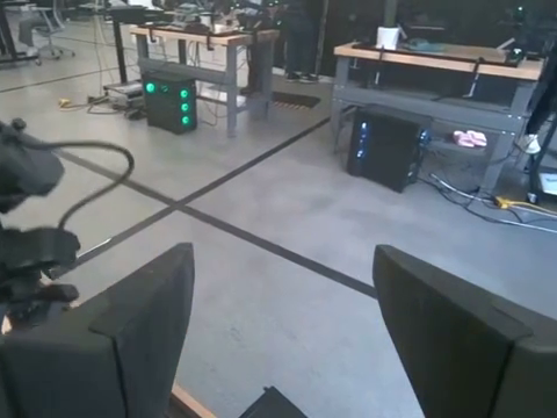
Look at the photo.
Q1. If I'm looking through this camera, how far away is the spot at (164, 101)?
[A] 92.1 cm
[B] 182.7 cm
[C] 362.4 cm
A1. [C]

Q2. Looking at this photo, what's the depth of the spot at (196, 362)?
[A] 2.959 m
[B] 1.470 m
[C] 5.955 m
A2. [B]

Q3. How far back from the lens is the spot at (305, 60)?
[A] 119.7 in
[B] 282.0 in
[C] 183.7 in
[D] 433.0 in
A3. [C]

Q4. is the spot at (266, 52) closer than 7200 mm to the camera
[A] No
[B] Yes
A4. [B]

